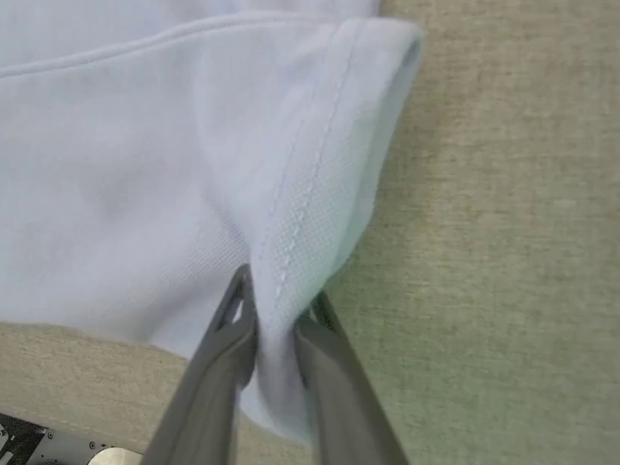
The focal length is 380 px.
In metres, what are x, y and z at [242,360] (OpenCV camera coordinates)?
(-0.013, 0.025, 0.073)

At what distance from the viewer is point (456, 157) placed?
0.355 feet

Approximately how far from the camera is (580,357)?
0.340 ft

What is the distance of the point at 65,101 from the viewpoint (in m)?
0.125

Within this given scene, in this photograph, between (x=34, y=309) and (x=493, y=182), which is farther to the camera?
(x=34, y=309)

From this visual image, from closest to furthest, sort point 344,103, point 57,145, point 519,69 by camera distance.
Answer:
point 344,103
point 519,69
point 57,145

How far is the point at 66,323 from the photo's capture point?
14.0 centimetres

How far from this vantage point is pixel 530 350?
0.106 m

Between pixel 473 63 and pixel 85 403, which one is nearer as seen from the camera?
pixel 473 63

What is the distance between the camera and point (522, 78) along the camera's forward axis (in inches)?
4.11

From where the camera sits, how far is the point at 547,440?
0.110 metres

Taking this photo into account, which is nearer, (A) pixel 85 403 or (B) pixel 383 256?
(B) pixel 383 256

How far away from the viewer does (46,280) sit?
13.6 cm

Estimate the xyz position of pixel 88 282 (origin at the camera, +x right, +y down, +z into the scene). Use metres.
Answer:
(-0.081, 0.018, 0.130)

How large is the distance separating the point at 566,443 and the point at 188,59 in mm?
156

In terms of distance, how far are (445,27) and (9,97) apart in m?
0.152

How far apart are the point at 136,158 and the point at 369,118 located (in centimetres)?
8.1

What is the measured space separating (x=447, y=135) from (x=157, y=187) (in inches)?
3.61

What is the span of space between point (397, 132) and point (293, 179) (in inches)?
1.67

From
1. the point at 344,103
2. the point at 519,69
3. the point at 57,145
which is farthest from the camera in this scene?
the point at 57,145

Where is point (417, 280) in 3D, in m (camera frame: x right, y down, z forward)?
(0.030, 0.014, 0.111)

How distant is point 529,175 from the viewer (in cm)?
10.4

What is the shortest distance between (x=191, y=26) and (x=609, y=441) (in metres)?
0.167
